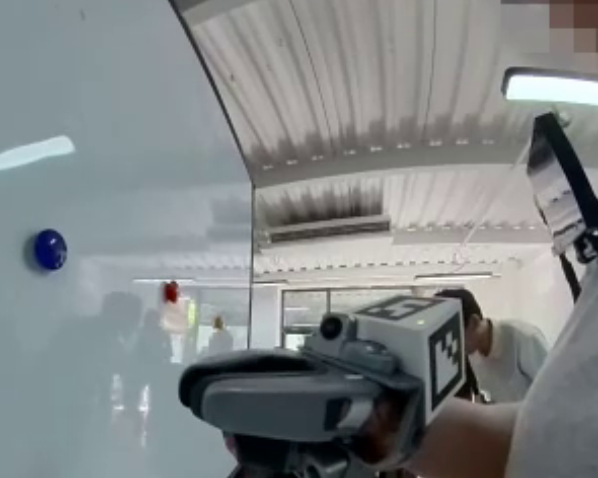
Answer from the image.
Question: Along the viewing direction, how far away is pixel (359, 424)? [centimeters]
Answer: Maybe 17.5cm.

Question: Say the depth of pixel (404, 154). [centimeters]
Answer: About 301.5cm from the camera.

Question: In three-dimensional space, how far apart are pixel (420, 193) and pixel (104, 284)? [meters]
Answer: About 4.032m.

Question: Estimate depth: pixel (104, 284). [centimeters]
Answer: I'd estimate 23.8cm.

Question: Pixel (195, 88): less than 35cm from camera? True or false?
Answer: false

